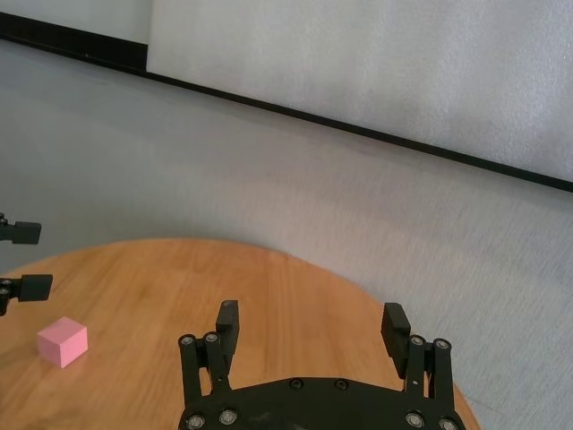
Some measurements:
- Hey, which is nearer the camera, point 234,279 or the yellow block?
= Yellow block not found
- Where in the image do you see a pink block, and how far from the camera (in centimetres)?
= 62,340, 33 cm
